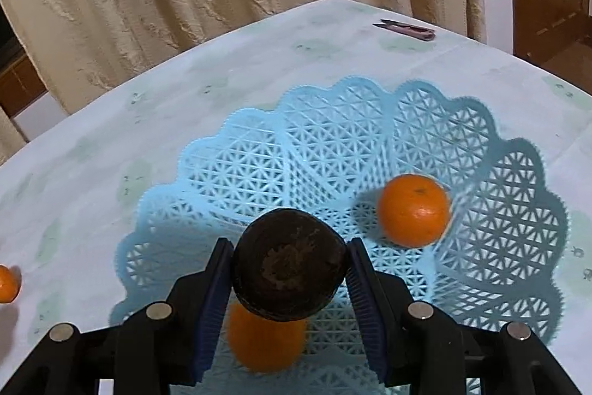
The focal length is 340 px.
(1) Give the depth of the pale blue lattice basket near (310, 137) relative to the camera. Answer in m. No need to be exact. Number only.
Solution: 0.22
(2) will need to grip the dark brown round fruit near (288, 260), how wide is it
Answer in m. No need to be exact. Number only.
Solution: 0.04
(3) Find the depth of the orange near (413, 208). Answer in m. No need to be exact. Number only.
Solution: 0.15
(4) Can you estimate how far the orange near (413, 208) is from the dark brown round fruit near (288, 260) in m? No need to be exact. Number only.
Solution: 0.08
